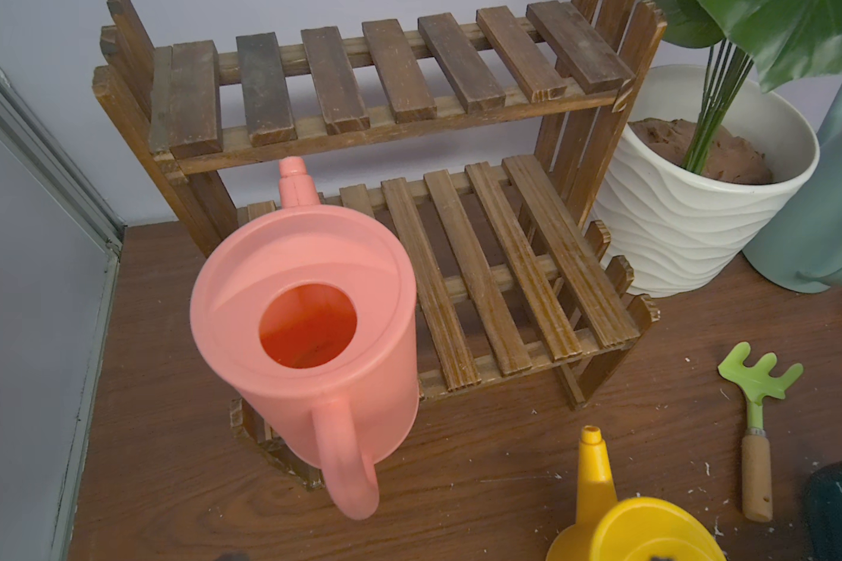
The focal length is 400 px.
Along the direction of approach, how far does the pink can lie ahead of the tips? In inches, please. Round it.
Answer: 4 inches
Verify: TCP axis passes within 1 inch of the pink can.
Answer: no
